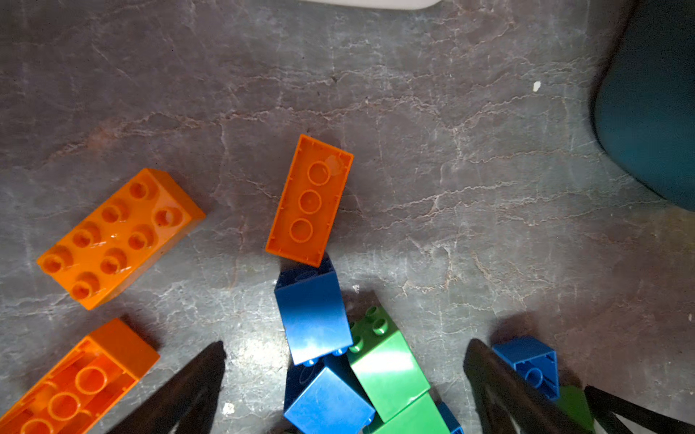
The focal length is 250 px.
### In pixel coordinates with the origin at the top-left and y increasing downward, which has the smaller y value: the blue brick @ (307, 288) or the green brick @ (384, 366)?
the blue brick

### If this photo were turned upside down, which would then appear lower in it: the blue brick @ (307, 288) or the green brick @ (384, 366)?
the blue brick

